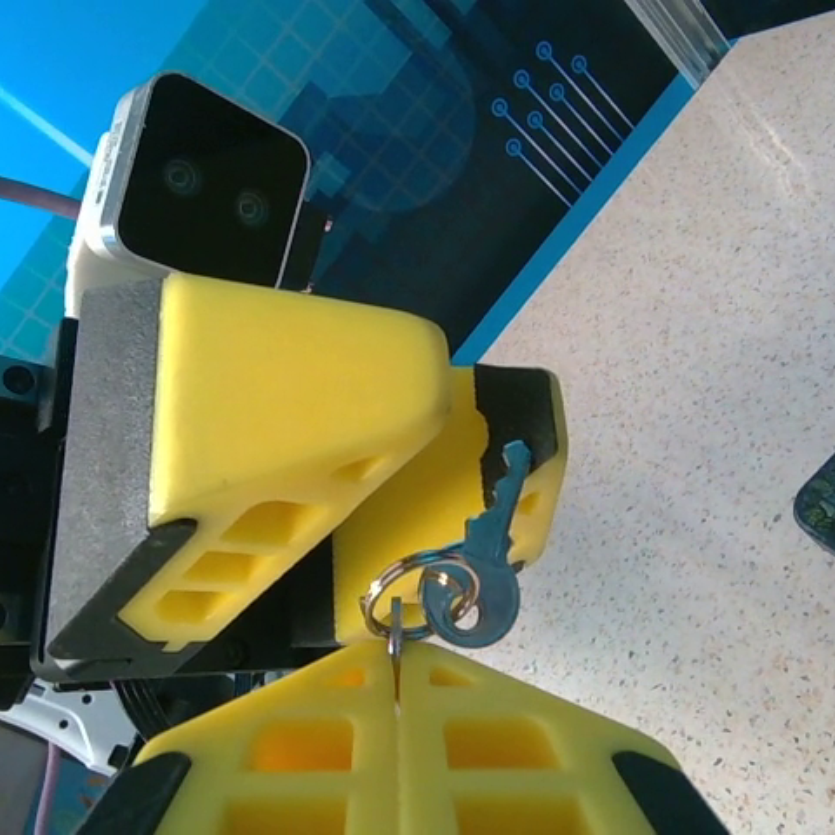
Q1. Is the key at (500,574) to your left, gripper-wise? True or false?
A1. False.

